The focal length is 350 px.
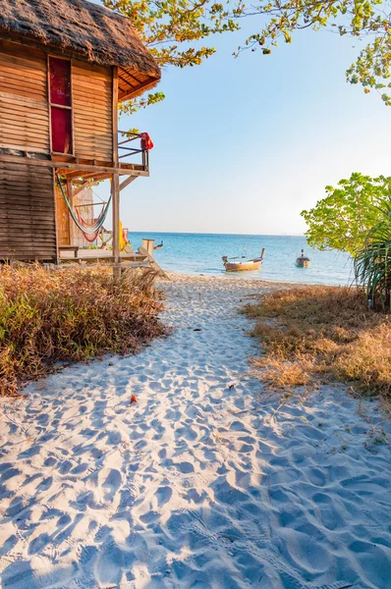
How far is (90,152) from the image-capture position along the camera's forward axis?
361 inches

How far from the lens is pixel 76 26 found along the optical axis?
8.53 metres

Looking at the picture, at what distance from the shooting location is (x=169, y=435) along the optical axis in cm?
302

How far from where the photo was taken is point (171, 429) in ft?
10.2

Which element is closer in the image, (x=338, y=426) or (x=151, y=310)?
(x=338, y=426)

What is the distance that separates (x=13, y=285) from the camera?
516cm

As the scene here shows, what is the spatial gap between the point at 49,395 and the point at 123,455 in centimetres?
143

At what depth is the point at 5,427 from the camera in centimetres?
314

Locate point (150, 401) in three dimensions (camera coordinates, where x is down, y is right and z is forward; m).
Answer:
(1.12, -0.47, 3.64)

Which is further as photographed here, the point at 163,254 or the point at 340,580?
the point at 163,254

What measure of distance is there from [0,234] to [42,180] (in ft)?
5.51

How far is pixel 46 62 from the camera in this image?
27.2ft

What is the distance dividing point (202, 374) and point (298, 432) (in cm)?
157

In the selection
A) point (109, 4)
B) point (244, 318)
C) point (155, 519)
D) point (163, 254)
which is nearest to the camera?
point (155, 519)

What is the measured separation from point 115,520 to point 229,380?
2216mm

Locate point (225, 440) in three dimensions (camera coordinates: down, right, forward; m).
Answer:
(1.23, 0.25, 2.91)

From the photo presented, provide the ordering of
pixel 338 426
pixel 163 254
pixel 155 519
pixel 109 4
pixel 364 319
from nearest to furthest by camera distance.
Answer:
pixel 155 519, pixel 338 426, pixel 364 319, pixel 109 4, pixel 163 254

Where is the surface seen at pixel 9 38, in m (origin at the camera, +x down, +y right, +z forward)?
(-5.64, -4.10, 7.65)

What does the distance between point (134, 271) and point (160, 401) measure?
4.57m

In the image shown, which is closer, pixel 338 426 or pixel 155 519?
pixel 155 519

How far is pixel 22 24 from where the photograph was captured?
745 centimetres

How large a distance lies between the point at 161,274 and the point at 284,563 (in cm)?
1132

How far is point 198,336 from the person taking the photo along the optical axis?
19.2ft
